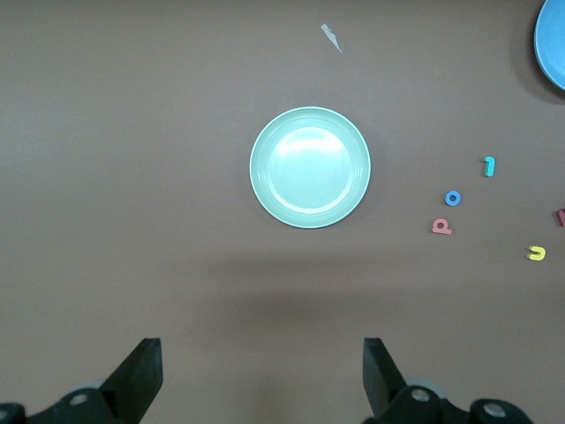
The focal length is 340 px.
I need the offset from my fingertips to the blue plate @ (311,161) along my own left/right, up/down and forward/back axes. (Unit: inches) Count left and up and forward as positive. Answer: -2.1, 4.6, 16.6
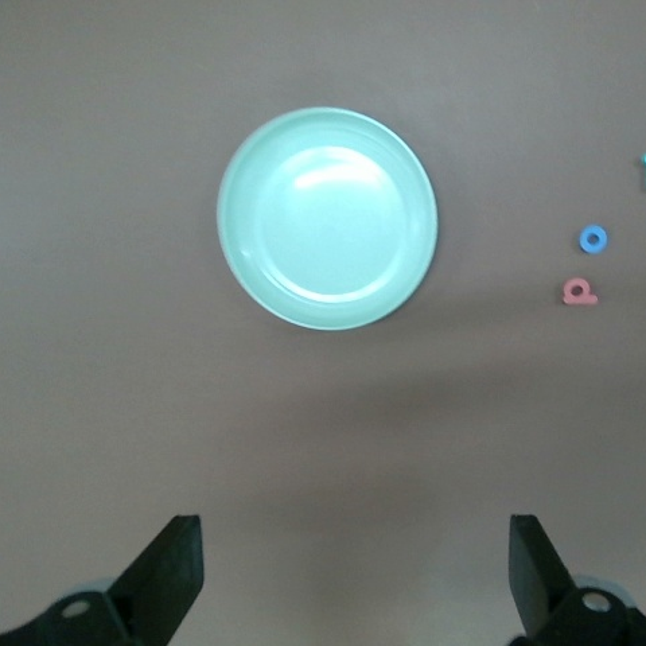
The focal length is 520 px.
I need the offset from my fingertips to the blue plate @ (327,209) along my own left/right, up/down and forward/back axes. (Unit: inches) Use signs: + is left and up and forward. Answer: 1.9, 5.7, 13.1
